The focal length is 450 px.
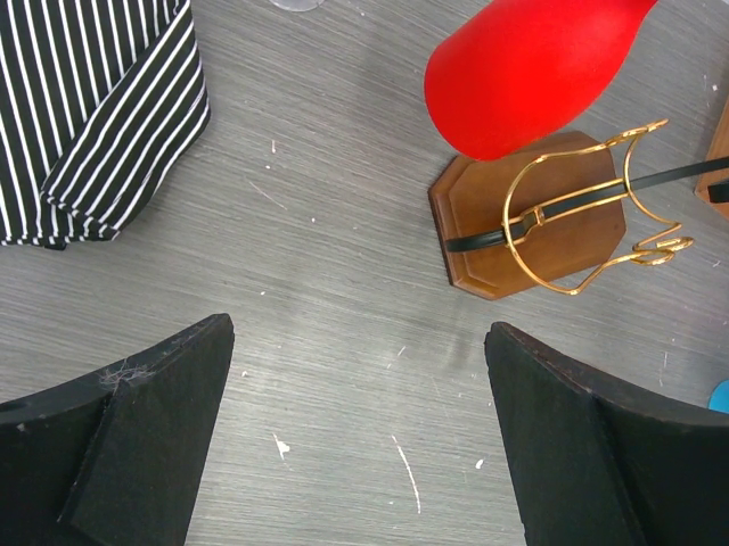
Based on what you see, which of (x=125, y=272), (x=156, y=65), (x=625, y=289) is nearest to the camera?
(x=156, y=65)

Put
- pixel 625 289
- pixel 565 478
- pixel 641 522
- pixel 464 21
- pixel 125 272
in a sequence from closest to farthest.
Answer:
pixel 641 522 → pixel 565 478 → pixel 125 272 → pixel 464 21 → pixel 625 289

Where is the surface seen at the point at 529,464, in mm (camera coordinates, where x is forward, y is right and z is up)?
(112, 42, -48)

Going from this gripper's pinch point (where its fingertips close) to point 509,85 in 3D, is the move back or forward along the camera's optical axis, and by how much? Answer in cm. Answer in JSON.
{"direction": "forward", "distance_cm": 8.0}

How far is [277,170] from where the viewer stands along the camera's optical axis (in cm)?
36.1

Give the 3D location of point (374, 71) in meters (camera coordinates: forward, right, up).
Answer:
(0.388, 0.008, 0.179)

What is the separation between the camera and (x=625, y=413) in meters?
0.073

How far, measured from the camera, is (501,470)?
1.404 feet

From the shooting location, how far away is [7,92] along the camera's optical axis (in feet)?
0.928

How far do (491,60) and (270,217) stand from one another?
203 mm

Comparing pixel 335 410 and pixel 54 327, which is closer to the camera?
pixel 54 327

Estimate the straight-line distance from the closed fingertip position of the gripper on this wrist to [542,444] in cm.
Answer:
6.7

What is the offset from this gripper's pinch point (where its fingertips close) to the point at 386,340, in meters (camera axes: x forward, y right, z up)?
(0.241, 0.021, -0.040)

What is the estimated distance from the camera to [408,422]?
0.397m

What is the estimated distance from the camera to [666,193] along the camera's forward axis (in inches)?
19.61

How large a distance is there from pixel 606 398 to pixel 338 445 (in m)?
0.326

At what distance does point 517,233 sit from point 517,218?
11mm

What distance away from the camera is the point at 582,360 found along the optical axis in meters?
0.460

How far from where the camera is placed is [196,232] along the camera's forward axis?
34.2cm

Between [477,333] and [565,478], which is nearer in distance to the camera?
[565,478]

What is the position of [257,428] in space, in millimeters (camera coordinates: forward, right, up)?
(356, -86, -123)

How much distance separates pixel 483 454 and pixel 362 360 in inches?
6.11

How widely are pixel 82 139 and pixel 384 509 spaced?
1.226 ft

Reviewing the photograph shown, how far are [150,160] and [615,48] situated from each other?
29.0 centimetres

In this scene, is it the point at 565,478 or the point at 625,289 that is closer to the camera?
the point at 565,478

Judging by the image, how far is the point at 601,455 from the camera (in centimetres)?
7.9

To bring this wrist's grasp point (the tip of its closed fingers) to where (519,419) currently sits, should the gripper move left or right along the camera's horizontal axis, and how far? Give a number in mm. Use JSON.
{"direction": "right", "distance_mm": 44}
